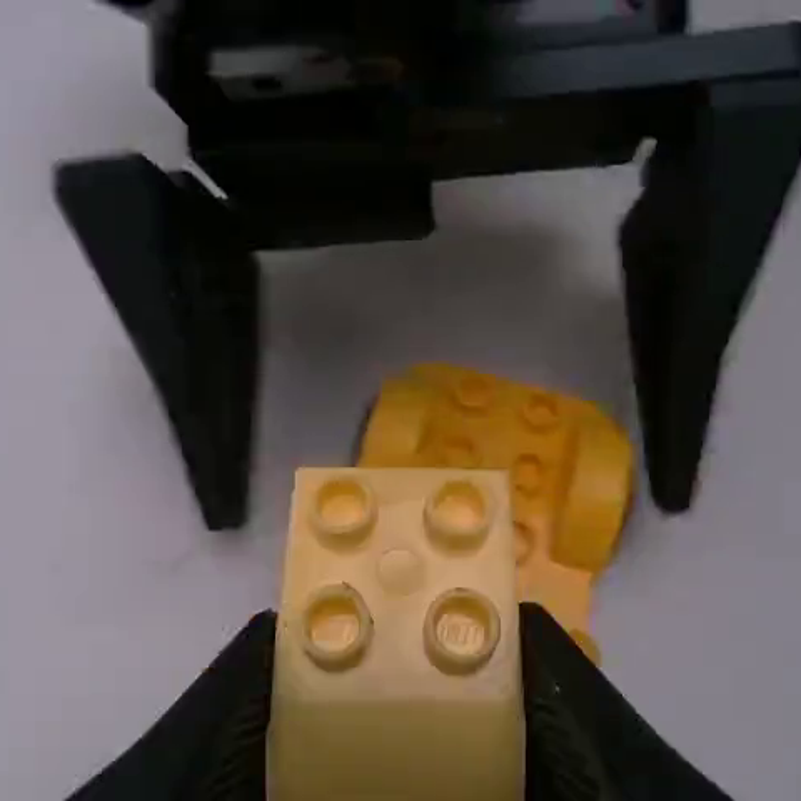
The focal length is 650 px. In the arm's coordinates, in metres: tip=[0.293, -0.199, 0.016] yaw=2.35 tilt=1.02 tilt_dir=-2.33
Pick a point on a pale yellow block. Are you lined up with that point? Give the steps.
Pale yellow block: pixel (397, 735)
Where the gripper would land if lowered vertically: (399, 643)
Error right in the picture: about 0.000 m
Error up in the picture: about -0.013 m
Picture right, in the arm's axes = (cos(yaw), sin(yaw)) = (cos(2.35), sin(2.35)) = (-0.703, 0.711)
Picture up, in the arm's axes = (-sin(yaw), cos(yaw)) = (-0.711, -0.703)
Move = error right * picture right + error up * picture up = 0.000 * (-0.703, 0.711) + (-0.013) * (-0.711, -0.703) = (0.009, 0.009) m
Target = tip + move = (0.293, -0.199) + (0.009, 0.009) = (0.302, -0.190) m
Length of the move = sqrt(0.009^2 + 0.009^2) = 0.013 m
Lined up (within 0.02 m)? 0.013 < 0.02, so yes
